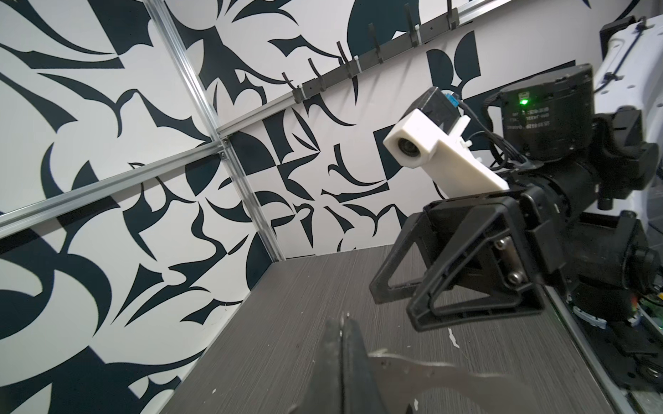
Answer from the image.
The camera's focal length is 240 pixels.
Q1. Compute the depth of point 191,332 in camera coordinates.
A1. 61.6 cm

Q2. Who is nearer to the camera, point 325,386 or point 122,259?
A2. point 325,386

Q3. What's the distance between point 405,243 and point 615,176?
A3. 18.5 cm

